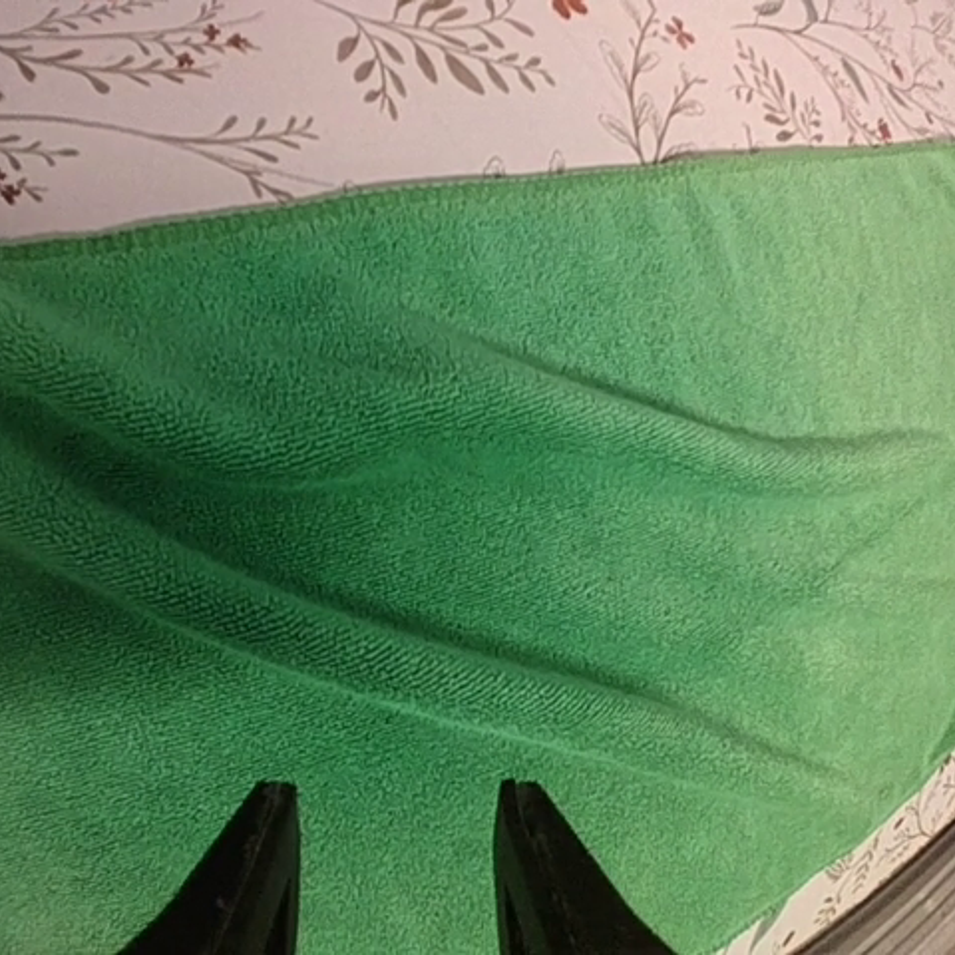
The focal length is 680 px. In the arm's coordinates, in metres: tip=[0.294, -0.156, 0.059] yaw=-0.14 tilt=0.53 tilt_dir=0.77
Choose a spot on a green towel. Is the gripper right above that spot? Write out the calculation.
Green towel: at (615, 488)
Going straight down, the gripper lands at: (315, 692)
Gap right in the image ~ 0.080 m
Gap up in the image ~ 0.045 m
Image right, in the arm's axes = (cos(yaw), sin(yaw)) = (cos(-0.14), sin(-0.14)) = (0.990, -0.140)
Image up, in the arm's axes = (-sin(yaw), cos(yaw)) = (0.140, 0.990)
Move = gap right * image right + gap up * image up = 0.080 * (0.990, -0.140) + 0.045 * (0.140, 0.990) = (0.086, 0.033) m
New position = tip + move = (0.294, -0.156) + (0.086, 0.033) = (0.380, -0.123) m
Distance to move = sqrt(0.086**2 + 0.033**2) = 0.092 m
Lined up (within 0.02 m)? 0.092 >= 0.02, so no
